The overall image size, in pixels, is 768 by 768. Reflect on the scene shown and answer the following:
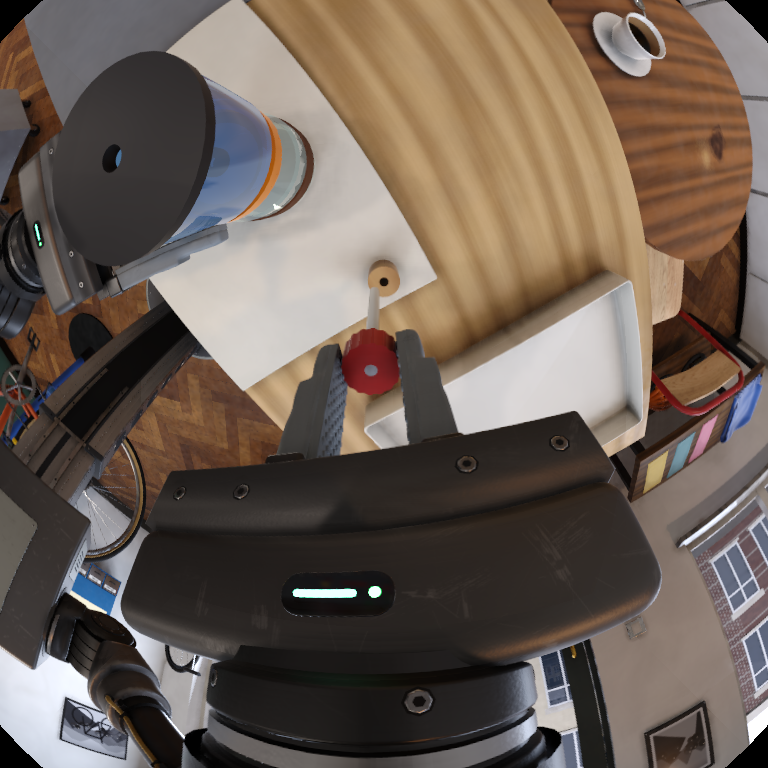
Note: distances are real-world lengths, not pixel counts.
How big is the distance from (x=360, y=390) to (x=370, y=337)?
0.086ft

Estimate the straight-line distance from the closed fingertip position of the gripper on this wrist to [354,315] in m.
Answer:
0.210

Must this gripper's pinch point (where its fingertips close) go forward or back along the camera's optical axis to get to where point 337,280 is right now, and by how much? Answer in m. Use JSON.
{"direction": "forward", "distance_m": 0.173}

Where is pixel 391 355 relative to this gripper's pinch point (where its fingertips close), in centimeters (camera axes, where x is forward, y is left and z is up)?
(-1.5, -1.0, -0.2)

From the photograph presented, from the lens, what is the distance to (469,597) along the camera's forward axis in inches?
1.45

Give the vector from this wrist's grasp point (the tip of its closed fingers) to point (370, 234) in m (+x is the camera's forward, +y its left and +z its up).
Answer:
(0.145, 0.008, 0.141)

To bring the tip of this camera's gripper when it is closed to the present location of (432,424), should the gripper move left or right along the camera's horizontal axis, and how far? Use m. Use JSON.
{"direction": "right", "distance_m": 0.020}

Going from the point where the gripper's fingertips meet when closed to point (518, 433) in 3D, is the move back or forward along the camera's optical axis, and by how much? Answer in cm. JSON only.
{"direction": "back", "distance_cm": 9.0}

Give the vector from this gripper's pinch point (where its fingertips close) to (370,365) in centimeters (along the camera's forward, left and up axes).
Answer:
(-1.2, 0.0, -0.6)

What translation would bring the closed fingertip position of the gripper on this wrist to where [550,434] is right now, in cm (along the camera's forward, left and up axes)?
(-9.2, -4.2, -2.5)

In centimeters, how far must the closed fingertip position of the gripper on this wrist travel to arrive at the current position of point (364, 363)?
1.4

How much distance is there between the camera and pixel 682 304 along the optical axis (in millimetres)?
1186

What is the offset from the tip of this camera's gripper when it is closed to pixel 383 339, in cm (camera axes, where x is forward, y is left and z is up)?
(-1.3, -0.6, 0.6)

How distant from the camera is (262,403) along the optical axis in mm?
434

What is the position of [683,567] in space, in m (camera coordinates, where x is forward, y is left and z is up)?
(0.779, -1.424, -0.872)

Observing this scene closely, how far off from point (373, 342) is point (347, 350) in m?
0.014

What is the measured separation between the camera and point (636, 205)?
0.265 meters

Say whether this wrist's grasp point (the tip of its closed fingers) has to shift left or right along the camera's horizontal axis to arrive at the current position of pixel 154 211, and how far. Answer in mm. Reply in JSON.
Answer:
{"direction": "left", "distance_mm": 85}

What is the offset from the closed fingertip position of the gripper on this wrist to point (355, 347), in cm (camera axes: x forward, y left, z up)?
(-1.7, 0.6, 0.1)

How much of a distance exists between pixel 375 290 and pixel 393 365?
0.359 feet
